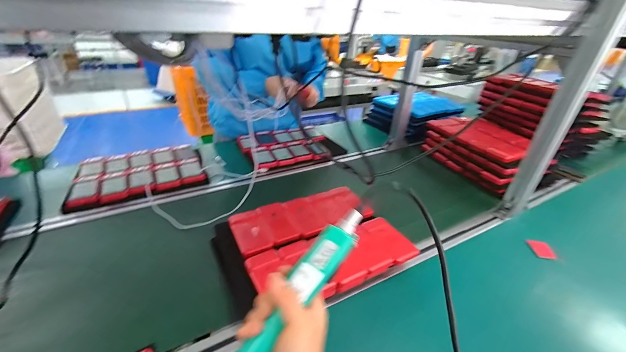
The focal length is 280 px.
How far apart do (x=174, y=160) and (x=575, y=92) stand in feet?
3.431

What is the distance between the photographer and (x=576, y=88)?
584mm

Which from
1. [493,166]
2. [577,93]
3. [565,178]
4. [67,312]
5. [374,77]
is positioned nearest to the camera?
[67,312]

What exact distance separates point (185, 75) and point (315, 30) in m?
1.492

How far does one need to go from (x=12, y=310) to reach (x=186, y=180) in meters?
0.408

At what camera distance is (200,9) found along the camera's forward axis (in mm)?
237

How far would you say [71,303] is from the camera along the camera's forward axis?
51.4 cm

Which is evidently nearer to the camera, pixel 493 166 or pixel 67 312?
pixel 67 312

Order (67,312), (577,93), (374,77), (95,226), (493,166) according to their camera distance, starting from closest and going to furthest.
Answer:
(67,312)
(577,93)
(95,226)
(493,166)
(374,77)

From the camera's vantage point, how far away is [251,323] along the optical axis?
0.881 feet

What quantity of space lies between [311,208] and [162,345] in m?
0.379

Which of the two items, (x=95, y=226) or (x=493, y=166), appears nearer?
(x=95, y=226)

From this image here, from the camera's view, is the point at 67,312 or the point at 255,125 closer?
the point at 67,312

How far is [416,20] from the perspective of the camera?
0.361m

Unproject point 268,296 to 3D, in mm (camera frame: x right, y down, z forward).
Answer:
(-43, 119, 272)

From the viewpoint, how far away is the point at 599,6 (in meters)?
0.525

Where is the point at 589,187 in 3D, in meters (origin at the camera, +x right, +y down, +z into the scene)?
(1.106, 0.045, 1.106)

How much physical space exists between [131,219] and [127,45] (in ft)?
1.497

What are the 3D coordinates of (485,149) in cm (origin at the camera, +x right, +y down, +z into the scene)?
(55.3, -8.6, 88.4)

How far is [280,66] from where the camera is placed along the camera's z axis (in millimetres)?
1003

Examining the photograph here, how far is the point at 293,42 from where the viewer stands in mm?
976

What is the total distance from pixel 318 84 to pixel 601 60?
833mm

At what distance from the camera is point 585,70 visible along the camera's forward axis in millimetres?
564
